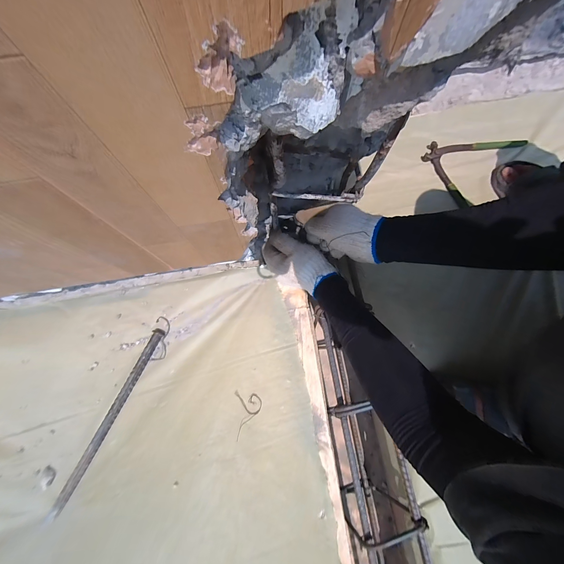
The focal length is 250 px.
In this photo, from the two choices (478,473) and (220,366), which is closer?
(478,473)

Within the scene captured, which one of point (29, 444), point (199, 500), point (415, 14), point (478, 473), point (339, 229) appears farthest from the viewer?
point (29, 444)

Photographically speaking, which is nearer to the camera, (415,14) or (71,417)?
(415,14)

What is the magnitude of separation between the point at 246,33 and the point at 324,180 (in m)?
0.41

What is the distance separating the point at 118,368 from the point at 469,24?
0.61m

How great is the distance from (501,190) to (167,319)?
2.484 feet

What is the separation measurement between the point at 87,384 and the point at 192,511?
0.29m

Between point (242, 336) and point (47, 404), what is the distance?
38.0 centimetres

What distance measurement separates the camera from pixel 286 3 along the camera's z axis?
0.10 meters

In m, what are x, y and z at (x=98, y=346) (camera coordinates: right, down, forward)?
(-0.353, 0.125, 0.490)

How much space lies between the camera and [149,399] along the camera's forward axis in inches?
18.30

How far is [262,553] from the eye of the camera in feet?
1.24

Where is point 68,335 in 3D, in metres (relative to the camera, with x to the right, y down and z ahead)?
(-0.416, 0.105, 0.495)

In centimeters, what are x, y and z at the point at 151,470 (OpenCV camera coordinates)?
(-21.8, 31.4, 42.5)

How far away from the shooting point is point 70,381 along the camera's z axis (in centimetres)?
47.7

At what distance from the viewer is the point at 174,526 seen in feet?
1.26

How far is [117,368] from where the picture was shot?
48.4 cm

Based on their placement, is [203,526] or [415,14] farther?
[203,526]

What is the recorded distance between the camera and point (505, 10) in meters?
0.12

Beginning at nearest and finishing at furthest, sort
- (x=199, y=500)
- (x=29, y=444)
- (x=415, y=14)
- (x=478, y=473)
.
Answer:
(x=415, y=14) → (x=478, y=473) → (x=199, y=500) → (x=29, y=444)

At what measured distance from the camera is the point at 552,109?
2.094 feet

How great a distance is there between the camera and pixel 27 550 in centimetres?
40.1

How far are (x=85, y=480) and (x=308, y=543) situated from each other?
15.08 inches
